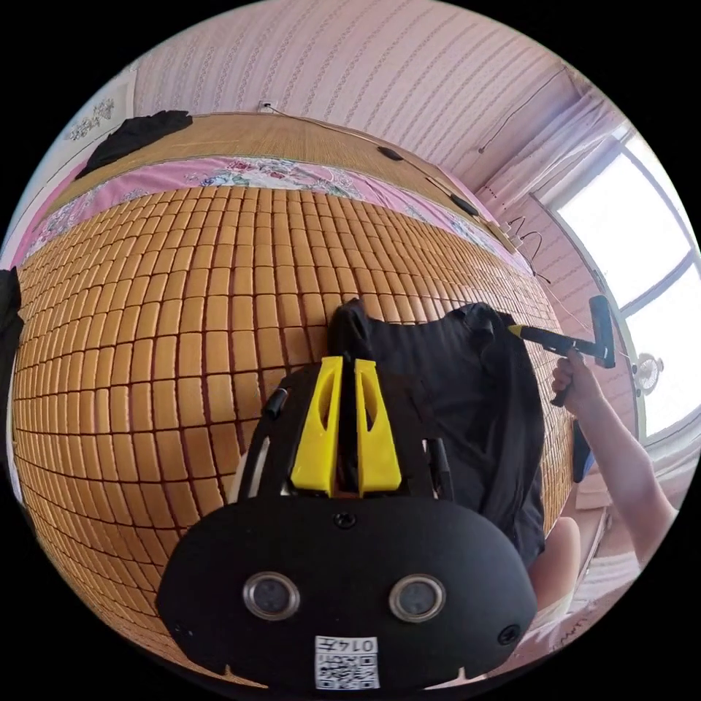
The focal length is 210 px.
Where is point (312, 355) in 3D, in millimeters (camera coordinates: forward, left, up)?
(197, 40, 3)

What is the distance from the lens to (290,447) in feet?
0.227

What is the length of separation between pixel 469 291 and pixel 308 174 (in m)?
0.430

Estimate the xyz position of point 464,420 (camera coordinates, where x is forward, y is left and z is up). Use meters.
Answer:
(0.255, -0.154, -0.087)

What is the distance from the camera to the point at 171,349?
142mm

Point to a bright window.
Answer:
[635,241]

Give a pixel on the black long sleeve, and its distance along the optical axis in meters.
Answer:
(453, 380), 0.261 meters

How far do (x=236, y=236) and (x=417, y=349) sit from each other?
275 millimetres

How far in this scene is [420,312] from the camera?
282mm

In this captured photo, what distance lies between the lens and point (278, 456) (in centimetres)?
6.6

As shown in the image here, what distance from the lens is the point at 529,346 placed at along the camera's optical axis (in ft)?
1.442

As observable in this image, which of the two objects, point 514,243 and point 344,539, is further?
point 514,243

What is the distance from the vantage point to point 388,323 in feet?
0.807

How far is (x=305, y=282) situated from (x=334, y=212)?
0.184m

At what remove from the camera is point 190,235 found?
18.6 centimetres

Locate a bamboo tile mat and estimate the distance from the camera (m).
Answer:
[182,328], 0.152 m

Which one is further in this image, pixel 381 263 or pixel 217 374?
pixel 381 263

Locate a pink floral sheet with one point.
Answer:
(241,171)

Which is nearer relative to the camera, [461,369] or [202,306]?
[202,306]

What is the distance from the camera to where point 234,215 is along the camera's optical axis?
0.734ft

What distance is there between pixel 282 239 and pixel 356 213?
6.82 inches
